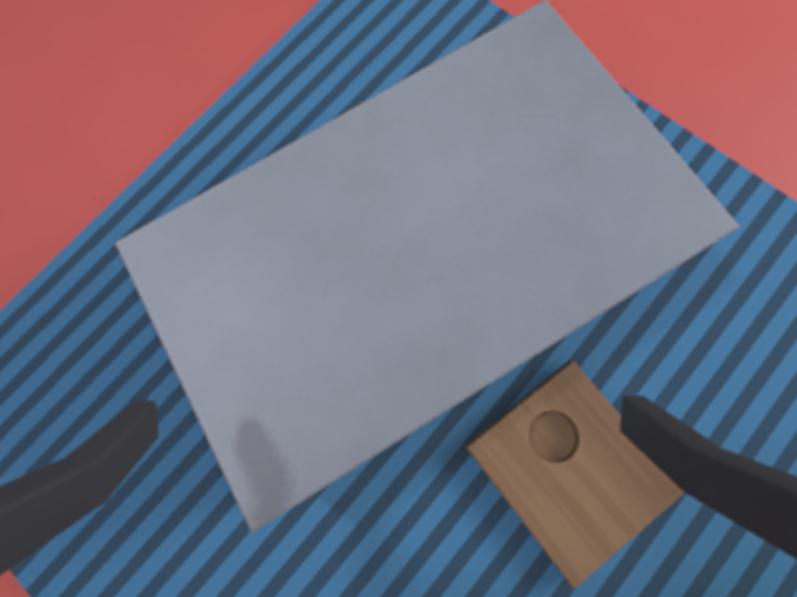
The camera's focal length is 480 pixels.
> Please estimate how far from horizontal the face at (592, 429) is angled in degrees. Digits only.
0
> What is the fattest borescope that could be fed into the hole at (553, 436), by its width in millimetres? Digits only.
20
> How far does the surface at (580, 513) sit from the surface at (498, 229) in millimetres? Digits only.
121
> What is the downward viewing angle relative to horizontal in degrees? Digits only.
80
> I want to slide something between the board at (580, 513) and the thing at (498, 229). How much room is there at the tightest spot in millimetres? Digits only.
15
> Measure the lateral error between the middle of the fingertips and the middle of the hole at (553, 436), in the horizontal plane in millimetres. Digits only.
64
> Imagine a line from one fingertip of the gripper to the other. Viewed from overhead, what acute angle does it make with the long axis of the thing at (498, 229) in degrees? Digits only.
30
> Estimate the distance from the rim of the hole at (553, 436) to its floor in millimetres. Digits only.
6
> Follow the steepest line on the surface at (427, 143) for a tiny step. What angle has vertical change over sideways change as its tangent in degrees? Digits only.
0
